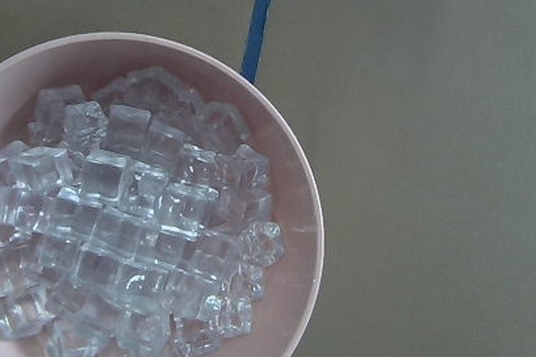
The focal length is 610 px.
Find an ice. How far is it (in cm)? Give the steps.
Location: (126, 121)
Edges: (121, 152), (131, 107)
Apparent size = √((131 - 121)² + (152 - 107)²) = 46 px
True size ≈ 2.6 cm
Distance from the camera = focal length × true size / apparent size = 610 × 2.6 / 46 = 34.5 cm
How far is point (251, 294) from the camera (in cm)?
34.2
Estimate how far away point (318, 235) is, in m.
0.293
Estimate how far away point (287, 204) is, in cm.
33.6
